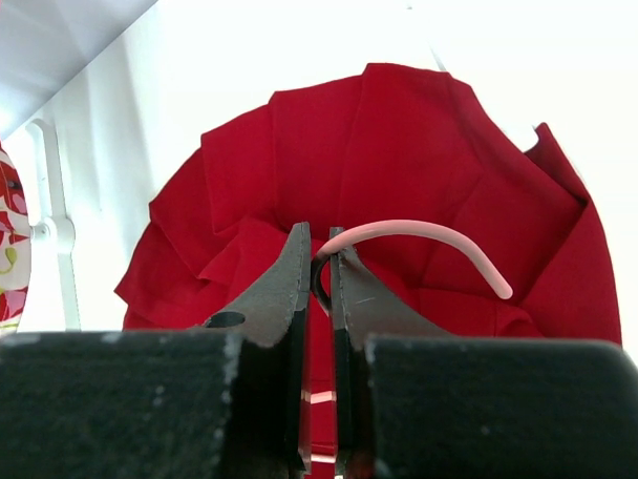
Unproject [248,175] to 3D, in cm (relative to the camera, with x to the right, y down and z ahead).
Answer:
(-7.1, -6.6, 41.2)

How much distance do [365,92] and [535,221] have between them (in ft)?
0.560

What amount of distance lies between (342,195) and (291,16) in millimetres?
219

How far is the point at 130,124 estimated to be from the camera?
0.544 m

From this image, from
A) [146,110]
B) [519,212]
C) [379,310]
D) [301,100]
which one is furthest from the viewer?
[146,110]

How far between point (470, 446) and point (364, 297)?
0.057 metres

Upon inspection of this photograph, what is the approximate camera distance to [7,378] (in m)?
0.038

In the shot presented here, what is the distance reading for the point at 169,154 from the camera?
1.628 feet

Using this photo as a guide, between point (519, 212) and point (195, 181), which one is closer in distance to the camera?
point (519, 212)

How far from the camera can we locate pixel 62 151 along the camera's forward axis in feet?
2.017

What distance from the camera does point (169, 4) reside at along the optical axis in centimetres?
54.2

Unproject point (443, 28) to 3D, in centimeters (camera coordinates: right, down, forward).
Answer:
(10.8, -18.4, 35.7)

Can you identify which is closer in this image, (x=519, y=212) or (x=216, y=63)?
(x=519, y=212)

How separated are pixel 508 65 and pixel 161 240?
37.7 centimetres

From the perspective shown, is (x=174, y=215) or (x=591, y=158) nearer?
(x=591, y=158)

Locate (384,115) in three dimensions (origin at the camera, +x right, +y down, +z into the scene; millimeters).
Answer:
(53, -104, 340)

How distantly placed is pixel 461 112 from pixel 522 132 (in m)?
0.051

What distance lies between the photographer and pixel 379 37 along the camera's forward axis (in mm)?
376

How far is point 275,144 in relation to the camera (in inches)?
15.62

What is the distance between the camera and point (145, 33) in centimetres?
55.5

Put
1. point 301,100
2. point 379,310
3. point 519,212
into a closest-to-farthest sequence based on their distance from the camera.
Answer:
point 379,310 < point 519,212 < point 301,100

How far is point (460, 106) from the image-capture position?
31.1cm
